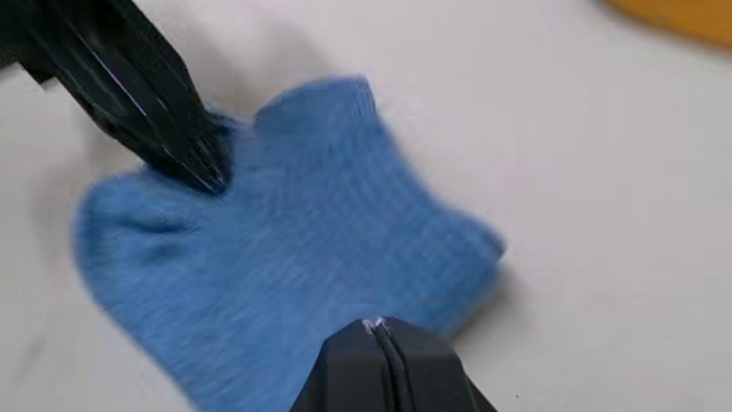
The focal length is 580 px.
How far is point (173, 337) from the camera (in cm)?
14.5
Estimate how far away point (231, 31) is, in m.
0.243
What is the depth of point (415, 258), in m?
0.137
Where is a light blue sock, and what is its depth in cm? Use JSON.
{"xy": [232, 286], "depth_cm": 15.1}
